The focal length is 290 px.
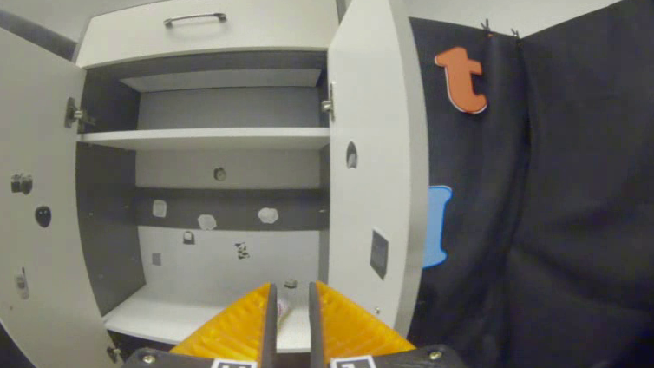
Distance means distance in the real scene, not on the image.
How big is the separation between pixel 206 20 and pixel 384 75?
41.5 centimetres

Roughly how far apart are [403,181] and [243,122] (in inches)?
23.78

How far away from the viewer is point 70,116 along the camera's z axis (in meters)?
0.349

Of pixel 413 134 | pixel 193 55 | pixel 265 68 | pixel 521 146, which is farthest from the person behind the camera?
pixel 521 146

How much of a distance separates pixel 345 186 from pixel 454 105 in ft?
2.309

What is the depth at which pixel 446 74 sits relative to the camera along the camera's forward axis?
2.826ft

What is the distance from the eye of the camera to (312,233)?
72.8cm

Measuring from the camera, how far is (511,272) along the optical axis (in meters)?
0.789

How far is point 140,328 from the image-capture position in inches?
17.46

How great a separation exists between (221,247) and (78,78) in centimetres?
58.0

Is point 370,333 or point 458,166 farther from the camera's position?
point 458,166

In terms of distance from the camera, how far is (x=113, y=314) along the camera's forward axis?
0.456 meters

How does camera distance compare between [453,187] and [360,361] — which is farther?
[453,187]

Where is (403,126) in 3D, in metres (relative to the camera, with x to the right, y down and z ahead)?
(0.050, -0.041, 0.175)

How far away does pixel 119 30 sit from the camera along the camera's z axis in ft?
1.195

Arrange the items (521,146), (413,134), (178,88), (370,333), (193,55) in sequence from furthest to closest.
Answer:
(521,146) > (178,88) > (193,55) > (413,134) > (370,333)

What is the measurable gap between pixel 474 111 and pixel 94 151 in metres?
1.092

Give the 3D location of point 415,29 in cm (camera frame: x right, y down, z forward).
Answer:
(37.5, -67.6, 92.5)

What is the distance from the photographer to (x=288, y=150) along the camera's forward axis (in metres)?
0.713

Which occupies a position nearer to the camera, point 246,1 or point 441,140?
point 246,1

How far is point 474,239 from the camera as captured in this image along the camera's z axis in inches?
32.05

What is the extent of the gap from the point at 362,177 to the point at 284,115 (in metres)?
0.498

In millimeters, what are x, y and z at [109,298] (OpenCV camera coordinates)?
(-497, 322, 469)
